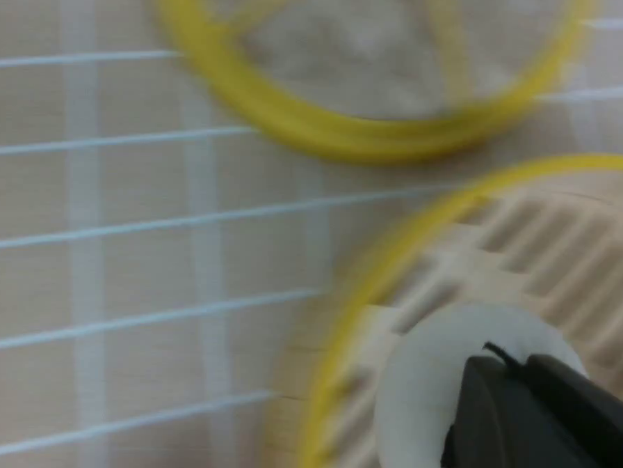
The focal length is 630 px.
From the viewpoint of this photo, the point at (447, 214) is 8 inches away.
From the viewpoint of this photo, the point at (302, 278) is 10 inches away.
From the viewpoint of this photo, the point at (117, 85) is 10 inches away.
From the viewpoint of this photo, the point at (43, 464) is 9 inches away.
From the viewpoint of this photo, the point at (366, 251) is 11 inches away.
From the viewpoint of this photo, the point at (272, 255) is 10 inches away.
